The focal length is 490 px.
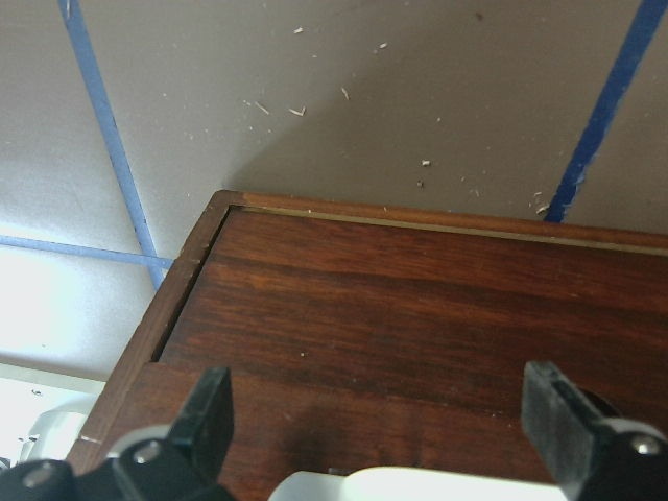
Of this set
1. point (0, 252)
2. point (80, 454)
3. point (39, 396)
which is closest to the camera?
point (80, 454)

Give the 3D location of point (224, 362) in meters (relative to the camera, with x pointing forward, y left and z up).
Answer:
(0.197, 0.047, -0.046)

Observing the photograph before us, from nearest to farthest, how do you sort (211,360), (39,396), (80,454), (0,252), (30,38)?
(80,454) < (211,360) < (30,38) < (0,252) < (39,396)

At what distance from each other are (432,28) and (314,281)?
4.74 inches

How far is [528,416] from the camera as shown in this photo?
5.42 inches

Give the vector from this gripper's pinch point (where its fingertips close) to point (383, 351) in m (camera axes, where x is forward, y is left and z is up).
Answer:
(0.042, -0.006, -0.003)

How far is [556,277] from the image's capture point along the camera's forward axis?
0.756 ft

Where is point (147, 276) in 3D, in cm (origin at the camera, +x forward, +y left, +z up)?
(34.5, 13.8, -1.9)

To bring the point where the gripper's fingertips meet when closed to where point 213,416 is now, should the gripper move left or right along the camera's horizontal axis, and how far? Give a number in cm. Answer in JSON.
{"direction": "left", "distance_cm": 4.4}

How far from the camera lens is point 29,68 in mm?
243

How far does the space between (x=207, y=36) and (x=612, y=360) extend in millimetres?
222

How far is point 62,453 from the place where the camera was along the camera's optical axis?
486mm

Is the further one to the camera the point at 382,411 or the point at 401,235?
the point at 401,235

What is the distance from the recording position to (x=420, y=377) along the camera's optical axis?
193mm

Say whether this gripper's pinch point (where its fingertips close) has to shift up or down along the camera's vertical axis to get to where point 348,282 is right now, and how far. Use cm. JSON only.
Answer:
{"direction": "up", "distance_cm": 2.3}

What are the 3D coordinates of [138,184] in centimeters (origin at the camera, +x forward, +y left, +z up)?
(28.6, 11.9, 3.8)

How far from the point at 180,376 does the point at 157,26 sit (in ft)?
0.50

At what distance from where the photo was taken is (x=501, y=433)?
0.596 ft

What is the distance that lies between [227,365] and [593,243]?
7.30 inches

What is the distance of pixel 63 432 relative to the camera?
0.51 m

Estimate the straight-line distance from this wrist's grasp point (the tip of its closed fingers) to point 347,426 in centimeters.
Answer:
3.3

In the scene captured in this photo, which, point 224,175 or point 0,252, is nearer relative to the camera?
point 224,175

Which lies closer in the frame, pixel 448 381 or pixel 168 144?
pixel 448 381

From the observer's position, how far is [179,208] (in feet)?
0.97

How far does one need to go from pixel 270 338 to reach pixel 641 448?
142 mm

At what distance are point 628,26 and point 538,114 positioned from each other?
46 millimetres

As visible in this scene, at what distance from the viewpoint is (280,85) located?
0.748 feet
